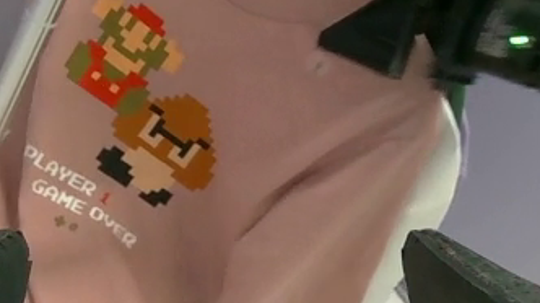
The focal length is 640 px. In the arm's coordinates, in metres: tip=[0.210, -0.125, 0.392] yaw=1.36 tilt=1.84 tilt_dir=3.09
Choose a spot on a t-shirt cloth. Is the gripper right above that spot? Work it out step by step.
T-shirt cloth: pixel (204, 175)
Where the gripper would land: below the image
Gap right in the image ≈ 0.087 m
Gap up in the image ≈ 0.383 m
Image right, in the arm's axes = (cos(yaw), sin(yaw)) = (cos(1.36), sin(1.36)) = (0.209, 0.978)
Image up, in the arm's axes = (-sin(yaw), cos(yaw)) = (-0.978, 0.209)
Move = gap right × image right + gap up × image up = 0.087 × (0.209, 0.978) + 0.383 × (-0.978, 0.209) = (-0.356, 0.165) m
Target = tip + move = (0.210, -0.125) + (-0.356, 0.165) = (-0.146, 0.040) m
Length of the move = √((-0.356)² + 0.165²) = 0.392 m
Lined up (within 0.02 m)? 0.392 ≥ 0.02, so no
